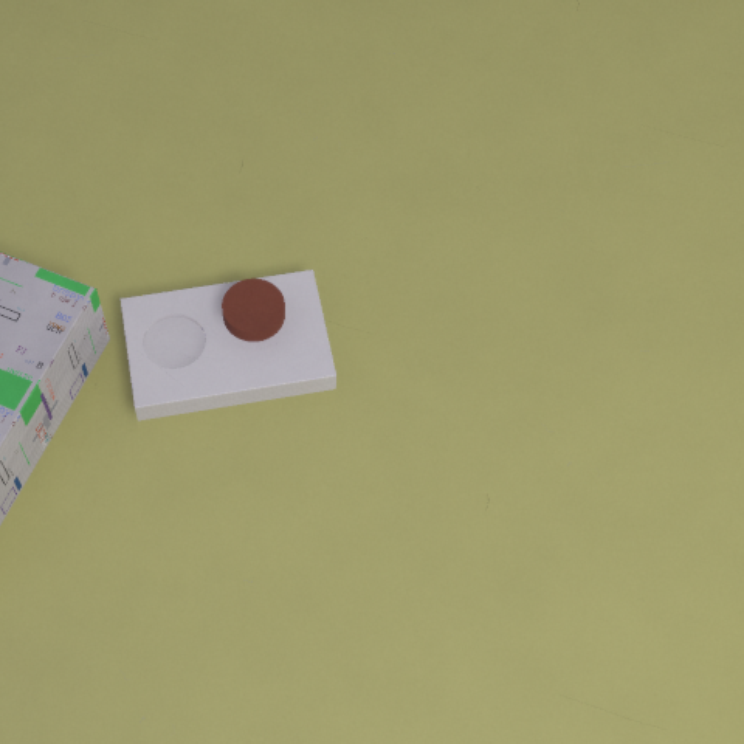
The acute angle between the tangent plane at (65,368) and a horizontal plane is 90°.
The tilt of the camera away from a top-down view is 28°.
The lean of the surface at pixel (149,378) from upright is 90°.
